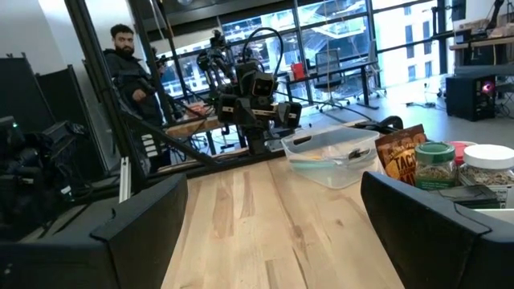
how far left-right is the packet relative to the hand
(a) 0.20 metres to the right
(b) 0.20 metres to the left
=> (a) 0.20 metres to the right
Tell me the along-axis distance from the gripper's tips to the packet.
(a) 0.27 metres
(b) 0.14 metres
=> (a) 0.27 metres
